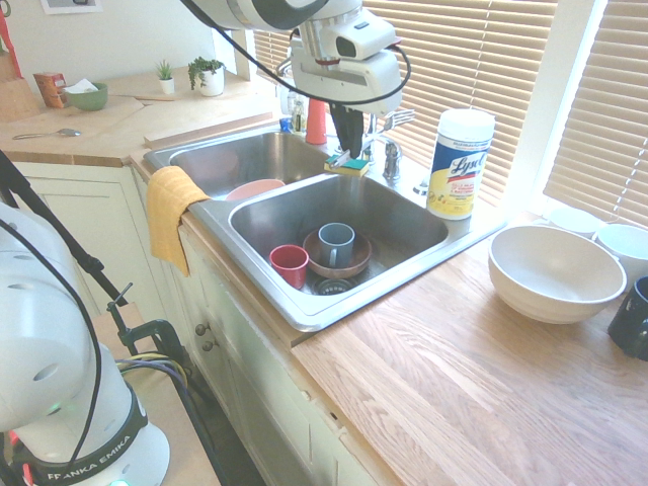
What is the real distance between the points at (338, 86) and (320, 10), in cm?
10.4
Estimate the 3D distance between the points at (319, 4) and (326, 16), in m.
0.04
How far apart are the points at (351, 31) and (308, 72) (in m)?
0.13
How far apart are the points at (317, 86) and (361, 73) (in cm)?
10.5
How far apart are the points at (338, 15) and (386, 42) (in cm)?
6.5
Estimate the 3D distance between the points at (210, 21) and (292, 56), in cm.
14.2
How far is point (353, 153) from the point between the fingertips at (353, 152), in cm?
1.6
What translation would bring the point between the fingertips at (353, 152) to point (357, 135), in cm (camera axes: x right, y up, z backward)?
0.4, 1.9, 3.4
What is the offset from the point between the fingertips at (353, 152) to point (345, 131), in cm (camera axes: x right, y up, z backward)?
-1.5, 2.7, 2.9
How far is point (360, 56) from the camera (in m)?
0.47
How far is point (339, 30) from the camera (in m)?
0.48
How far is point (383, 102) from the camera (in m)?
0.50
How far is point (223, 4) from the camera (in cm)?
43.8
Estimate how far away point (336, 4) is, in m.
0.47
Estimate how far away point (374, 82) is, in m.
0.49
